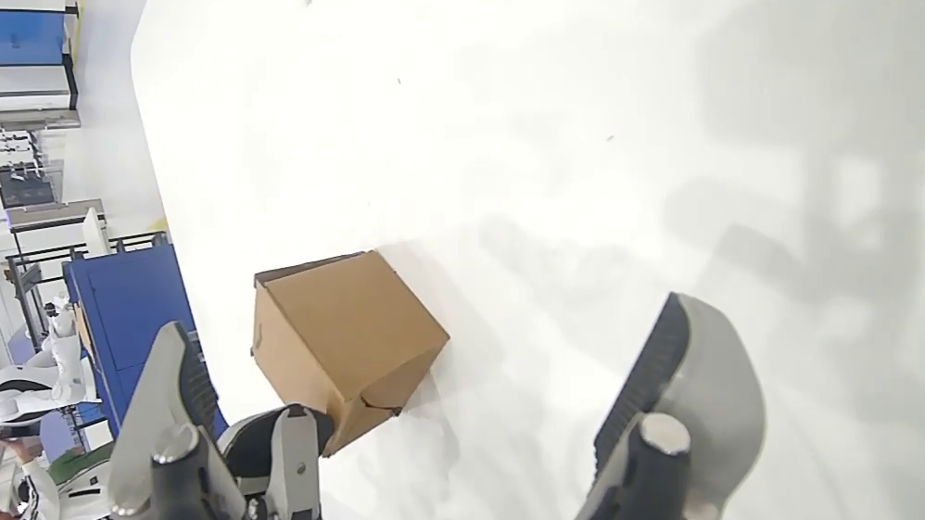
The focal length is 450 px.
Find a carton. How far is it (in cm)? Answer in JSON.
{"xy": [340, 346], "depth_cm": 23.5}
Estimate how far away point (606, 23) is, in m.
0.158
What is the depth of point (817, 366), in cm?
13.5
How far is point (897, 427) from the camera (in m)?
0.122
